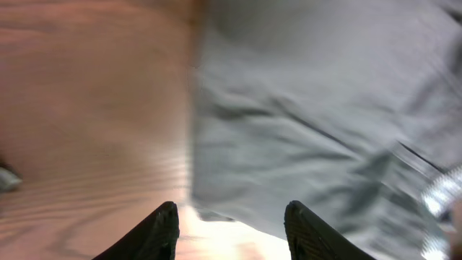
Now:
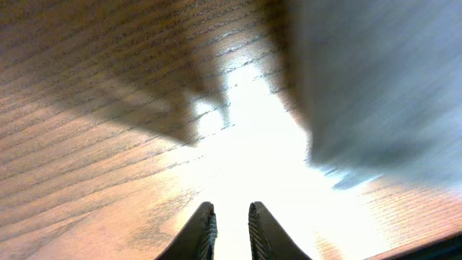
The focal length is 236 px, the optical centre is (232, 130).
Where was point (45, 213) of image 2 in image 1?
[117, 198]
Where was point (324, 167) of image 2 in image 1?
[253, 208]
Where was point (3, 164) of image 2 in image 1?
[115, 169]
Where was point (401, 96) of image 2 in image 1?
[289, 179]
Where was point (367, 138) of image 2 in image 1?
[275, 197]
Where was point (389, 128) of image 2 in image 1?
[286, 195]
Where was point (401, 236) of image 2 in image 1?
out of view
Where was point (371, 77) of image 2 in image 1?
[273, 167]
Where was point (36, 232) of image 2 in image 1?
[106, 208]
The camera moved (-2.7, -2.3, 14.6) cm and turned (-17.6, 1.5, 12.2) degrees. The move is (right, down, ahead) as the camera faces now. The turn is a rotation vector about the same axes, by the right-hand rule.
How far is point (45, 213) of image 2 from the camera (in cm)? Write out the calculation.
Same point in image 1: (117, 198)
Lens distortion: small
With the camera's turn undone = (117, 198) rotated by (17.6, -1.5, -12.2) degrees = (125, 147)
Disparity in x = 125 - 45 = 80 px
Pixels from centre = 125 - 232 = -107 px
Depth = (focal length · move right - pixels from centre · move ahead) / disparity = (236 · (-2.7) - (-107) · 14.6) / 80 = (-637.2 - (-1562.2)) / 80 = 925 / 80 = 11.6 cm
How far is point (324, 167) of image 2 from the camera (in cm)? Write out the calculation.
Same point in image 1: (253, 208)
Lens distortion: small
With the camera's turn undone = (253, 208) rotated by (17.6, -1.5, -12.2) degrees = (254, 128)
Disparity in x = 254 - 324 = -70 px
Pixels from centre = 254 - 232 = 22 px
Depth = (focal length · move right - pixels from centre · move ahead) / disparity = (236 · (-2.7) - 22 · 14.6) / (-70) = (-637.2 - 321.2) / (-70) = -958.4 / (-70) = 13.7 cm
